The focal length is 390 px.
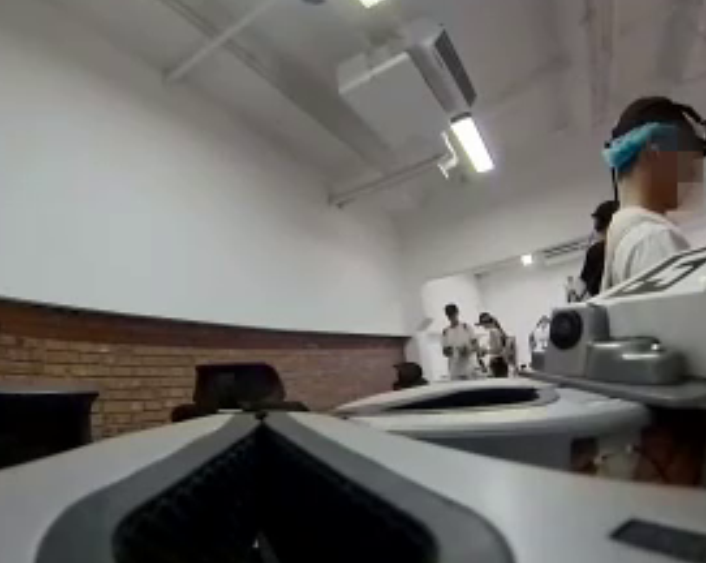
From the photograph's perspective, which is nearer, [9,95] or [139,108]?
[9,95]

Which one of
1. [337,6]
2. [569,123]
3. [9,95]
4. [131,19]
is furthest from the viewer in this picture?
[569,123]

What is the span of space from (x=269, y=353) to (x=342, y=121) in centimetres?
228.3

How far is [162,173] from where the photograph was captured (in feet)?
7.33

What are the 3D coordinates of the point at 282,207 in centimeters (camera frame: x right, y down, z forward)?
(-61.3, -65.6, 340.1)

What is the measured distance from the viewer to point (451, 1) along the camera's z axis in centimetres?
257.6

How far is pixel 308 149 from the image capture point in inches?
148.58

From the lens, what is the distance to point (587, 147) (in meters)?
4.67

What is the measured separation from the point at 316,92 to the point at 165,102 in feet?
4.62

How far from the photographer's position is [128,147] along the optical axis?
2011 mm

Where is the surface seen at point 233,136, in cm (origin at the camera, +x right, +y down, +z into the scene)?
(-95.6, -118.1, 294.6)

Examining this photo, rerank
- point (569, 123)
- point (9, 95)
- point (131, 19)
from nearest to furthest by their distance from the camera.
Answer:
1. point (9, 95)
2. point (131, 19)
3. point (569, 123)

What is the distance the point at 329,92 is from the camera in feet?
10.67

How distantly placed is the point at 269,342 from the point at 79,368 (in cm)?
156.0

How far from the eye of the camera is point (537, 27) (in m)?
3.02

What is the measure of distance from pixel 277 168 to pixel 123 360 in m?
2.22

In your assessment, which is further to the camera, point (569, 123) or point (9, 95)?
point (569, 123)

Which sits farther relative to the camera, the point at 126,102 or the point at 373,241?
the point at 373,241

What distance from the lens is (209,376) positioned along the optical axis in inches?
57.48

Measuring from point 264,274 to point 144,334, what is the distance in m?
1.14

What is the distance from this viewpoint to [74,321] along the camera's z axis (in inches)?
66.23

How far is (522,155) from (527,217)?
84.8 centimetres

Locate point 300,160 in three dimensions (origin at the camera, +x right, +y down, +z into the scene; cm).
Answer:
(-50.6, -123.2, 384.8)
